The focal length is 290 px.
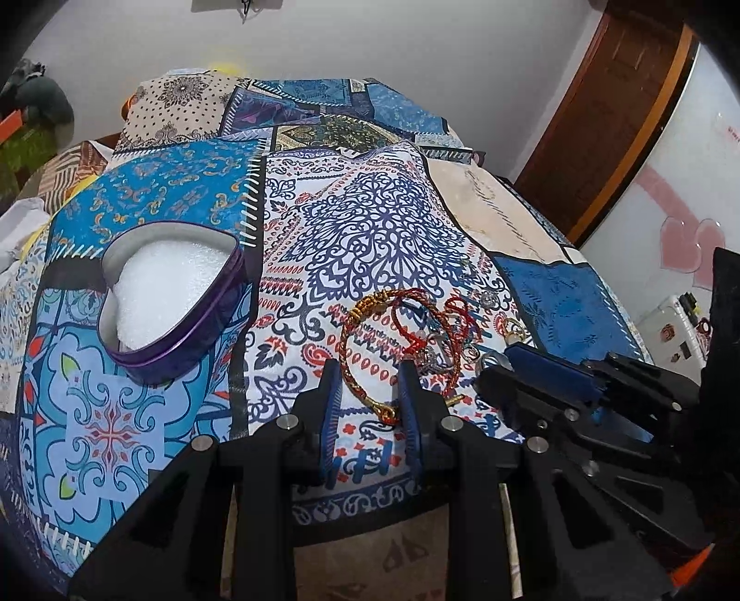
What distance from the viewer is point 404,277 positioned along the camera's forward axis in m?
0.15

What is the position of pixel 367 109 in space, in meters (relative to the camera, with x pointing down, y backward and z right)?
(-0.450, -0.570, -0.008)

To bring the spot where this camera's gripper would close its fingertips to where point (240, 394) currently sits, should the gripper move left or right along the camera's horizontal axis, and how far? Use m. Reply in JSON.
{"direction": "left", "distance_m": 0.052}

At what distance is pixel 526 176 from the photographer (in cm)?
182.2

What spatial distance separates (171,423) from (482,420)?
15.1 centimetres

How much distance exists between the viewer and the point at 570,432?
7.9 centimetres

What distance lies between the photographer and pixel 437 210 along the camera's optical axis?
22.4 cm

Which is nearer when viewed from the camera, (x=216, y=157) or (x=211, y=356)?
(x=211, y=356)

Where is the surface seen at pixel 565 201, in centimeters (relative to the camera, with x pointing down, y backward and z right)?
(-63.9, -148.5, 128.5)

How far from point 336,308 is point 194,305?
0.232 feet

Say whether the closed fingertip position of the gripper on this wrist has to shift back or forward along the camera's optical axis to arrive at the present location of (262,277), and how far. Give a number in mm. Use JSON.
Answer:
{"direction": "forward", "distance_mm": 40}

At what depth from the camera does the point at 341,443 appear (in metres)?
0.09

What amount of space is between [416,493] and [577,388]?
0.305 feet

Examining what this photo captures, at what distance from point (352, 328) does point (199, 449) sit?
85 millimetres

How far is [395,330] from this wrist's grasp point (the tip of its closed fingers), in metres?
0.02

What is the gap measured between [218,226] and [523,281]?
236 millimetres

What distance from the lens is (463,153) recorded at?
1.721 feet

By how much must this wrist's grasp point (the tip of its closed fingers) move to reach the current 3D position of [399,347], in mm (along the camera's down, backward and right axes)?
(-12, 0, 13)

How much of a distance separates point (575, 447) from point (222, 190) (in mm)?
284

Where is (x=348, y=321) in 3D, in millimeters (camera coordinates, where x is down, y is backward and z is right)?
(11, -131, -11)

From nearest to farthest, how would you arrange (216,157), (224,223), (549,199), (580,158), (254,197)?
(224,223)
(254,197)
(216,157)
(580,158)
(549,199)

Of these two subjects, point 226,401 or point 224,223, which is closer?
point 226,401

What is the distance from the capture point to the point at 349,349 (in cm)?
12.4

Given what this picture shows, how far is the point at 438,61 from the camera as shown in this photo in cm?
110.7

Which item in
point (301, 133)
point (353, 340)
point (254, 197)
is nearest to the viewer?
point (353, 340)

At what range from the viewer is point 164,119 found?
0.34 metres

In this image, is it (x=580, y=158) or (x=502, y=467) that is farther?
(x=580, y=158)
